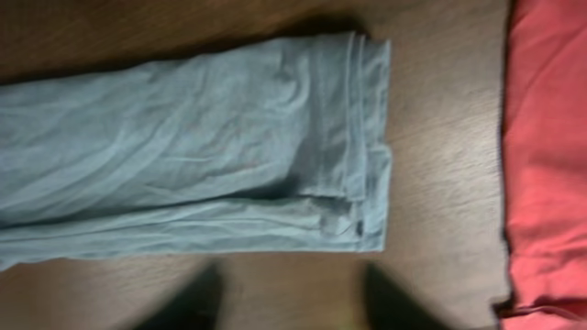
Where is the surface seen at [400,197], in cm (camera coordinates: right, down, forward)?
(8.1, 2.5, 21.9)

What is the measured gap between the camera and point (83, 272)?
0.28 m

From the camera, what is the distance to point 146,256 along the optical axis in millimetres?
264

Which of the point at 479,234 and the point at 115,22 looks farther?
the point at 479,234

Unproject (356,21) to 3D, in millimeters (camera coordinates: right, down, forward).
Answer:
(37, -81, 167)

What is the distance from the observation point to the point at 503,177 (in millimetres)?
206

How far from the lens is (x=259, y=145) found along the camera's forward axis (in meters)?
0.20

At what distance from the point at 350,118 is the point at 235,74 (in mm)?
73

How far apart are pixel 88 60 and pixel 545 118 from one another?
28.9 centimetres

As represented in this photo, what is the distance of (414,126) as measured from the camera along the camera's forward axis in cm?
19.4

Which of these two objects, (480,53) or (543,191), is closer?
(480,53)

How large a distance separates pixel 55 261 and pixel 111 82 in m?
0.20

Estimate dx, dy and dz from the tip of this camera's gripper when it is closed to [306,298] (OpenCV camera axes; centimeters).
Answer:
(1.5, 9.0, 18.1)

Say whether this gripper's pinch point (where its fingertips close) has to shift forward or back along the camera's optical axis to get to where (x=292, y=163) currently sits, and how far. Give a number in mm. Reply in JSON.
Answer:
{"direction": "forward", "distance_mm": 102}

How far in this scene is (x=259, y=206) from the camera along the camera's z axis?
20.8cm

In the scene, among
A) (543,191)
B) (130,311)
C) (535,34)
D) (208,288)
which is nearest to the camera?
(208,288)

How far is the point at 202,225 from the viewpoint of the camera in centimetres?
22.5

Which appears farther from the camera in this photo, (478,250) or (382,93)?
(478,250)

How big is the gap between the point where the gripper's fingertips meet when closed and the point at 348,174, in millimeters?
98

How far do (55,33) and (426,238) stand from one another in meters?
0.29

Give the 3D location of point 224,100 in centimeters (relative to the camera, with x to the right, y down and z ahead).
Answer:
(-4.1, -3.9, 18.3)

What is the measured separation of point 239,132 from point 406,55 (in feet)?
0.36

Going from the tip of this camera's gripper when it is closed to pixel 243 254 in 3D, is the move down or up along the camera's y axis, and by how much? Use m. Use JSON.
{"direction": "down", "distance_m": 0.043}

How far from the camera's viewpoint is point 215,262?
0.859 feet

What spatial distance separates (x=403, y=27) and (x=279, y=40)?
70 millimetres

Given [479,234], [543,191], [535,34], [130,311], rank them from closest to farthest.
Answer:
[535,34] < [543,191] < [479,234] < [130,311]

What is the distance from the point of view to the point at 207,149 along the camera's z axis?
0.20 m
